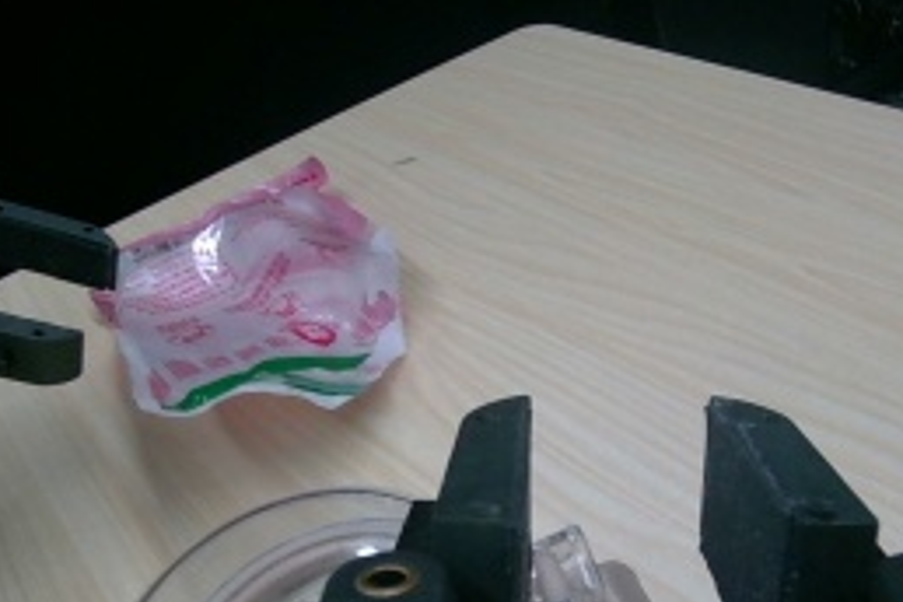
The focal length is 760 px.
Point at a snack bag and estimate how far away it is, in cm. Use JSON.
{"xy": [250, 306], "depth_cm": 34.4}
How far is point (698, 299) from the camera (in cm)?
36.2
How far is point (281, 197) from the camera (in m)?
0.398
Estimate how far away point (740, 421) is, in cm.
9.5
